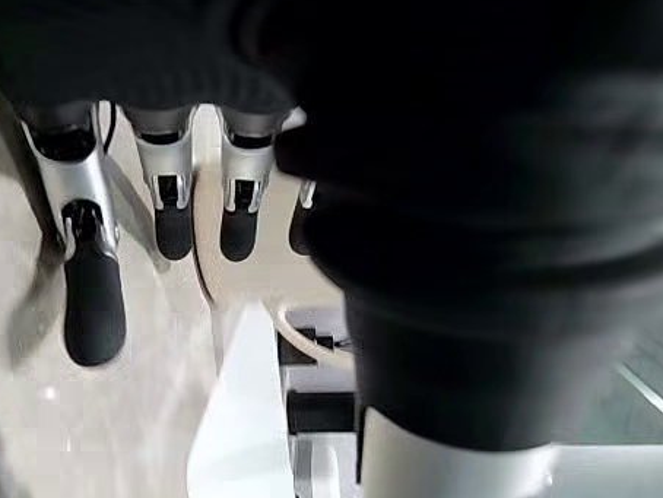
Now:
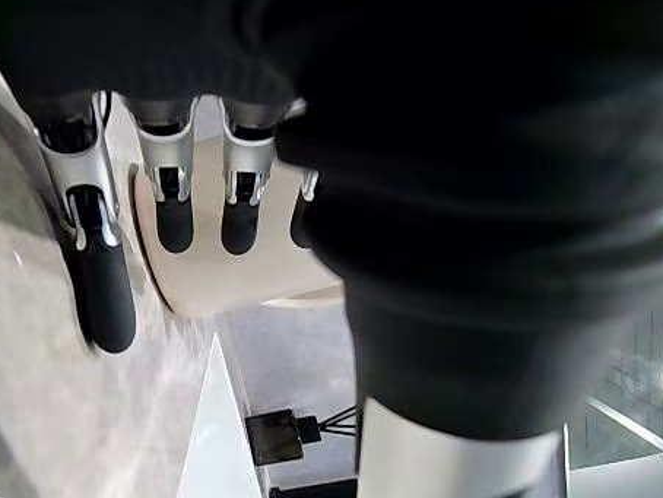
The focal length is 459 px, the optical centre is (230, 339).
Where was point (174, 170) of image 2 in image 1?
on the gripper
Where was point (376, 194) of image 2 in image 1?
on the gripper
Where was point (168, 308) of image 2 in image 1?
hidden
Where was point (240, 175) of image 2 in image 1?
on the gripper
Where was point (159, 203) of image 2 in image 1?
on the gripper
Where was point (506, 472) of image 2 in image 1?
on the gripper
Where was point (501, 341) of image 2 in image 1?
on the gripper
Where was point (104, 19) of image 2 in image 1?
on the gripper
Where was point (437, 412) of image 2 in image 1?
on the gripper
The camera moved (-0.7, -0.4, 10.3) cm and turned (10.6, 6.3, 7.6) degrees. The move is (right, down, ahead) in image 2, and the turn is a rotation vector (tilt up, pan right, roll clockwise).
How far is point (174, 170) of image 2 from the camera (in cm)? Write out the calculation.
In image 1: it moves with the camera, so can't triangulate
Depth ≈ 16.5 cm
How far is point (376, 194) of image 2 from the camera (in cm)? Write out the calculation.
In image 1: it moves with the camera, so can't triangulate
Depth ≈ 6.0 cm
